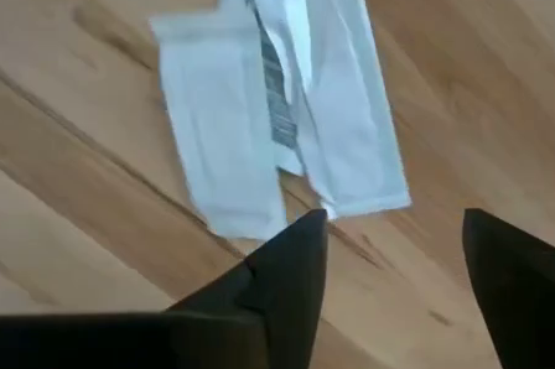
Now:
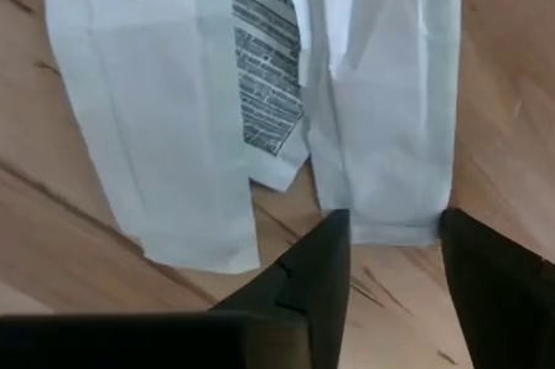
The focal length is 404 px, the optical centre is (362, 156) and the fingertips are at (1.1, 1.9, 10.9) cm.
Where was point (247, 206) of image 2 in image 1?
[276, 186]
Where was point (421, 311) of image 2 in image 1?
[410, 273]
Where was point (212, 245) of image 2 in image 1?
[255, 216]
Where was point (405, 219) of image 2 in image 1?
[376, 191]
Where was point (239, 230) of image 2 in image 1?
[272, 204]
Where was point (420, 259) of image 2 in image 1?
[403, 225]
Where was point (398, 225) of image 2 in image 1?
[374, 196]
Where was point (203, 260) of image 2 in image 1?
[248, 228]
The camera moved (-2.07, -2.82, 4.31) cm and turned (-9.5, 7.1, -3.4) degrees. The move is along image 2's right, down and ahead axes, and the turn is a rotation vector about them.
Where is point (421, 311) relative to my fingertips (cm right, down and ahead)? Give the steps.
Match in image 1: (410, 273)
Lens distortion: small
Corrected for the turn = (410, 273) rotated by (9.5, -7.1, 3.4) degrees = (354, 204)
Disparity in y = 204 - 311 = -107 px
Pixels from centre = 204 - 156 = 48 px
Depth = (focal length * move down - pixels from centre * move ahead) / disparity = (404 * (-2.82) - 48 * 4.31) / (-107) = (-1139.28 - 206.88) / (-107) = -1346.16 / (-107) = 12.6 cm
Right of the camera = (x - centre x) * depth / focal length = (421 - 362) * 12.6 / 404 = 1.8 cm
Down from the camera = (y - centre y) * depth / focal length = (311 - 156) * 12.6 / 404 = 4.8 cm
From the fingertips = (right, down, depth) - fingertips = (1.8, 4.8, 12.6) - (1.1, 1.9, 10.9) = (0.7, 2.9, 1.7) cm
If I closed now, would that point be between the fingertips? no
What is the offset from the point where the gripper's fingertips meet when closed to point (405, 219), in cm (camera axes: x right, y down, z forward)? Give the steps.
Match in image 1: (376, 191)
Lens distortion: small
Corrected for the turn = (376, 191) rotated by (9.5, -7.1, 3.4) degrees = (326, 123)
Disparity in y = 123 - 219 = -96 px
Pixels from centre = 123 - 156 = -33 px
Depth = (focal length * move down - pixels from centre * move ahead) / disparity = (404 * (-2.82) - (-33) * 4.31) / (-96) = (-1139.28 - (-142.23)) / (-96) = -997.05 / (-96) = 10.4 cm
Right of the camera = (x - centre x) * depth / focal length = (405 - 362) * 10.4 / 404 = 1.1 cm
Down from the camera = (y - centre y) * depth / focal length = (219 - 156) * 10.4 / 404 = 1.6 cm
From the fingertips = (right, down, depth) - fingertips = (1.1, 1.6, 10.4) - (1.1, 1.9, 10.9) = (0.0, -0.3, -0.5) cm
If I closed now, would that point be between the fingertips? yes
